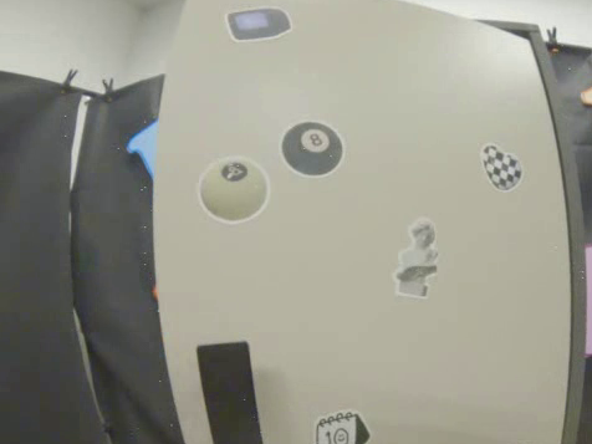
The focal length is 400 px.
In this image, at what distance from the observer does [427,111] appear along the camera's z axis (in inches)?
12.01

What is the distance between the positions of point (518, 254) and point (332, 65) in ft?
0.78

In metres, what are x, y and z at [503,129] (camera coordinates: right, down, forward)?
(0.180, -0.107, 0.324)

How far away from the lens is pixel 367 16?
1.009ft

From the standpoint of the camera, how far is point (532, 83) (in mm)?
347

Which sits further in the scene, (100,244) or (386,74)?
(100,244)

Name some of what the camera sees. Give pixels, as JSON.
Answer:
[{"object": "dark vertical handle", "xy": [230, 404]}, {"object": "tall pale shoe cabinet", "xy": [371, 315]}]

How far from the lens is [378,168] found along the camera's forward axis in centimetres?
28.7

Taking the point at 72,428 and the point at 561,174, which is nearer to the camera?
the point at 561,174

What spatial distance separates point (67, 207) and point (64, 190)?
5.4cm

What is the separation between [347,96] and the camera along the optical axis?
289 millimetres

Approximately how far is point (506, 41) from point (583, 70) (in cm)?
78.5

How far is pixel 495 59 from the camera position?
13.28 inches

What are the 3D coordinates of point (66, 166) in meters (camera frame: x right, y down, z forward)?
(-0.658, -0.223, 0.999)

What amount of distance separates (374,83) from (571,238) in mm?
254

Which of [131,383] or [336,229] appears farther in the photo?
[131,383]

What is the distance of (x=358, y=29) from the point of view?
11.92 inches

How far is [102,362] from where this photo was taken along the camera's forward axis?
37.85 inches
